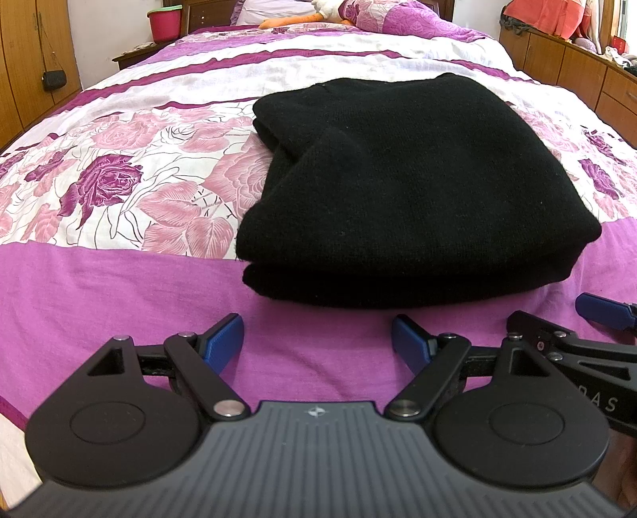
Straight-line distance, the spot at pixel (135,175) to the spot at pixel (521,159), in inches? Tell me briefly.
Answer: Straight-line distance, the spot at pixel (135,175) to the spot at pixel (521,159): 11.4 inches.
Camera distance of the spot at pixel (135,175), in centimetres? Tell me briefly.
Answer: From the lens, the spot at pixel (135,175) is about 21.3 centimetres away.
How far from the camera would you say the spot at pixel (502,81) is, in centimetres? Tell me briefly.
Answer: Measured from the camera, the spot at pixel (502,81) is 48.8 centimetres away.
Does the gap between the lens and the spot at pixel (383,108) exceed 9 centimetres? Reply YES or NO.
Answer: YES
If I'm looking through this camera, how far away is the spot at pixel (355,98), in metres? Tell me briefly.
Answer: The spot at pixel (355,98) lies at roughly 0.210 metres from the camera.
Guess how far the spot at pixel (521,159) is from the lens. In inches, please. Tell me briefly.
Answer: Relative to the camera, the spot at pixel (521,159) sits at a depth of 5.8 inches.
